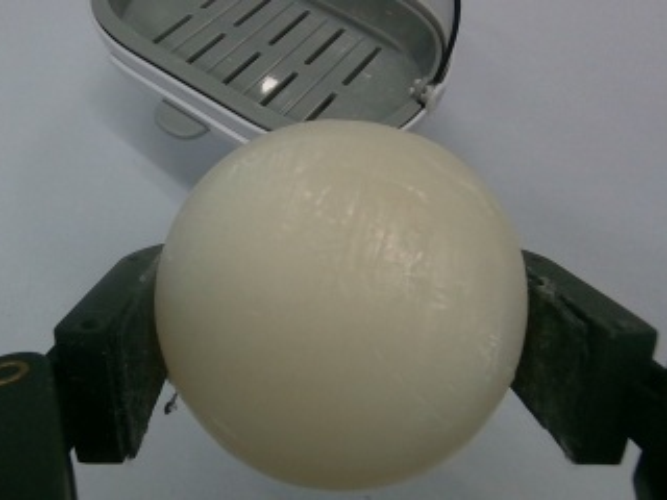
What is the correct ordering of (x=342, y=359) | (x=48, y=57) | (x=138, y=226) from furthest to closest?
1. (x=48, y=57)
2. (x=138, y=226)
3. (x=342, y=359)

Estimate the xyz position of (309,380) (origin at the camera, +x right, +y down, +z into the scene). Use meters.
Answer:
(-0.004, 0.020, 0.070)

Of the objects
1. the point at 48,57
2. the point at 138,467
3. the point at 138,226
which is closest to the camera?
the point at 138,467

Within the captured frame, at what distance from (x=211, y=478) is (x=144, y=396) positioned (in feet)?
0.32

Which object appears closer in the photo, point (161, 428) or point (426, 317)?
point (426, 317)

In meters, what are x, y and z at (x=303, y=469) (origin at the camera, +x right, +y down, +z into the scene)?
(-0.005, 0.035, 0.072)

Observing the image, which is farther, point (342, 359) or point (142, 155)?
point (142, 155)

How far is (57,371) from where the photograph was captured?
6.3 centimetres

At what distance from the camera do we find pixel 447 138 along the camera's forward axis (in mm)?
190

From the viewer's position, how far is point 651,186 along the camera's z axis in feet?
0.60

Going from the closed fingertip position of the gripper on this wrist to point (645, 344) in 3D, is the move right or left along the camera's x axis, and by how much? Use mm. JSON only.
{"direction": "right", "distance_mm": 46}

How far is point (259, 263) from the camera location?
2.82 inches

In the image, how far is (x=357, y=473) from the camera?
7.2 centimetres

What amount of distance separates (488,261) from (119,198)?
161 millimetres

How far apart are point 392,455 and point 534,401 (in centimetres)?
3.0

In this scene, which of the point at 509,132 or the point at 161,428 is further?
the point at 509,132

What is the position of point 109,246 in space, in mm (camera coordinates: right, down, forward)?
(-92, -1, 179)

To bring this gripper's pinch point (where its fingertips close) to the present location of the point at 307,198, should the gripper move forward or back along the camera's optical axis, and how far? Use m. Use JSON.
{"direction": "back", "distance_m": 0.040}

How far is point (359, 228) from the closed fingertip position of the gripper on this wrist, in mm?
42

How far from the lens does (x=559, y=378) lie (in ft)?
0.26

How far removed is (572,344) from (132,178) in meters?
0.17

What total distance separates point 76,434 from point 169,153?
0.15 meters

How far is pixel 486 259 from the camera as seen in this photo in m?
0.08

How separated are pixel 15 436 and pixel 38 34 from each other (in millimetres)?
232

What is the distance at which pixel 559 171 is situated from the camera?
0.18m

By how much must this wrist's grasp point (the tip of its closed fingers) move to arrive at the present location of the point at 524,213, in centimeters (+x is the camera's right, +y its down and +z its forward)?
(7.4, -2.0, 6.8)

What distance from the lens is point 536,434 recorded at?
159 millimetres
